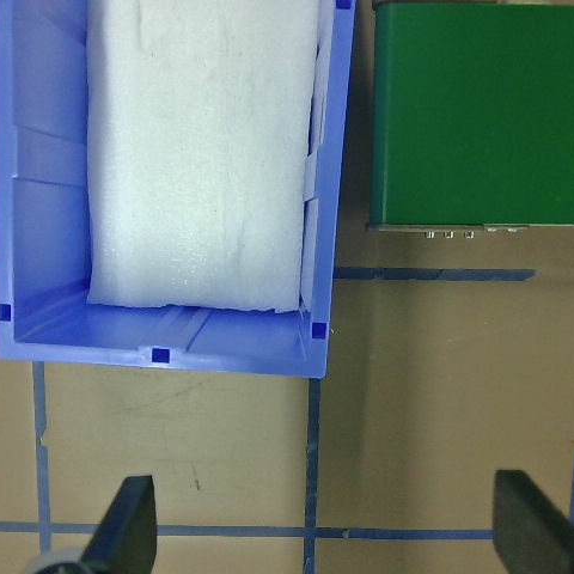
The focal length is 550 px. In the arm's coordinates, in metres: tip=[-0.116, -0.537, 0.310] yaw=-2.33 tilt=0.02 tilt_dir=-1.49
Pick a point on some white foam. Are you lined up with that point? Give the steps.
White foam: pixel (200, 84)
Spot straight below the gripper: (295, 349)
Offset right in the image ≈ -0.065 m
Offset up in the image ≈ 0.186 m
Image right, in the arm's axes = (cos(yaw), sin(yaw)) = (cos(-2.33), sin(-2.33)) = (-0.688, -0.725)
Image up, in the arm's axes = (-sin(yaw), cos(yaw)) = (0.725, -0.688)
Move = offset right × image right + offset up × image up = -0.065 × (-0.688, -0.725) + 0.186 × (0.725, -0.688) = (0.180, -0.081) m
New position = tip + move = (-0.116, -0.537) + (0.180, -0.081) = (0.064, -0.618) m
Distance to move = √(0.180² + (-0.081)²) = 0.197 m
Lined up (within 0.02 m)? 0.197 ≥ 0.02, so no
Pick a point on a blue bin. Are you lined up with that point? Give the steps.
Blue bin: pixel (47, 322)
Spot straight below the gripper: (295, 349)
Offset right in the image ≈ -0.166 m
Offset up in the image ≈ 0.017 m
Image right, in the arm's axes = (cos(yaw), sin(yaw)) = (cos(-2.33), sin(-2.33)) = (-0.688, -0.725)
Image up, in the arm's axes = (-sin(yaw), cos(yaw)) = (0.725, -0.688)
Move = offset right × image right + offset up × image up = -0.166 × (-0.688, -0.725) + 0.017 × (0.725, -0.688) = (0.127, 0.109) m
New position = tip + move = (-0.116, -0.537) + (0.127, 0.109) = (0.011, -0.428) m
Distance to move = √(0.127² + 0.109²) = 0.167 m
Lined up (within 0.02 m)? 0.167 ≥ 0.02, so no
